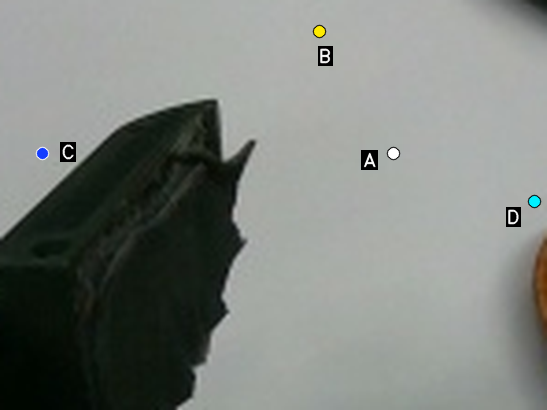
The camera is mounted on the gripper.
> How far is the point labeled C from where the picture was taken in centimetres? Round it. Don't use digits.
Thirty centimetres
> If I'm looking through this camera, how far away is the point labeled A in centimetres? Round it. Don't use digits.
Twenty-seven centimetres
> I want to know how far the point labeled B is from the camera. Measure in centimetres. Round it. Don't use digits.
Thirty-two centimetres
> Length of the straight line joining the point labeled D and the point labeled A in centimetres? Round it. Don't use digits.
Five centimetres
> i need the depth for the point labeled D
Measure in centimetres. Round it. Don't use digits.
Twenty-five centimetres
